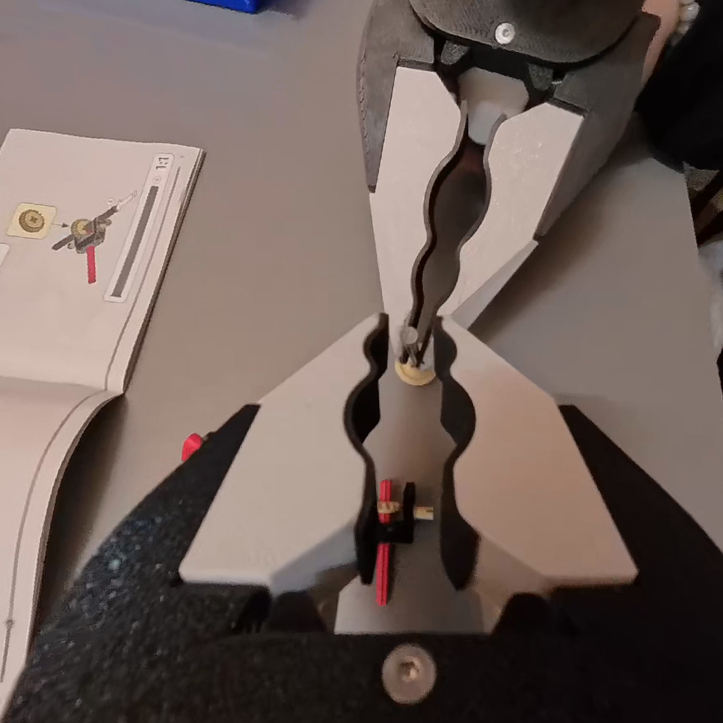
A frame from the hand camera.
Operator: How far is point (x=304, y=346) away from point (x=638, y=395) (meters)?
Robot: 0.158 meters
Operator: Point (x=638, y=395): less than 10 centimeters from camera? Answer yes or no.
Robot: no
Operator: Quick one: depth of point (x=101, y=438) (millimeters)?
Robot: 208 millimeters
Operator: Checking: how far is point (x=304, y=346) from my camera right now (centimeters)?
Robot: 21.5 centimeters
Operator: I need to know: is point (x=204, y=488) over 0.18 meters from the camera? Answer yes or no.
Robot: no
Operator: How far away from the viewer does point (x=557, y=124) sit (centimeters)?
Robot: 13.9 centimeters
